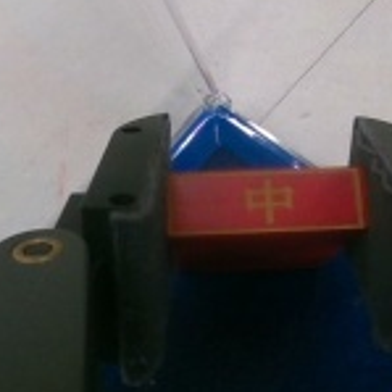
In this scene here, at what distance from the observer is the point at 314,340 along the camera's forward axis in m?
0.123

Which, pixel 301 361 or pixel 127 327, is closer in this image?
pixel 127 327

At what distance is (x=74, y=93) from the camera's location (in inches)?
6.51

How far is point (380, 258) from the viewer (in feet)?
0.304

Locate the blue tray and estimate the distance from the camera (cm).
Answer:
(256,387), 12.0 cm

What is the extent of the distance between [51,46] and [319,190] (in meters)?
0.104

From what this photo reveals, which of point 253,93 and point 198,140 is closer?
point 198,140

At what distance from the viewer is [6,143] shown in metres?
0.161

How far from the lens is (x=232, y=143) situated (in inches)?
5.44

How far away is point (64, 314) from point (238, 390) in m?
0.066

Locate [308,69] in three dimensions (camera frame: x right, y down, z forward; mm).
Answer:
(32, -36, 162)

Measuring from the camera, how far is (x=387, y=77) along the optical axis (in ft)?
0.522

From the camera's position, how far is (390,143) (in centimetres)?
9.9

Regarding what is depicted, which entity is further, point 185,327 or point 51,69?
point 51,69

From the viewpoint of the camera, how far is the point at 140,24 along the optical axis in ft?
0.563

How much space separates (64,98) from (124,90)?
0.057ft

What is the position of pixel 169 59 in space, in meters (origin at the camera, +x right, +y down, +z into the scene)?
(-0.007, -0.039, 0.167)
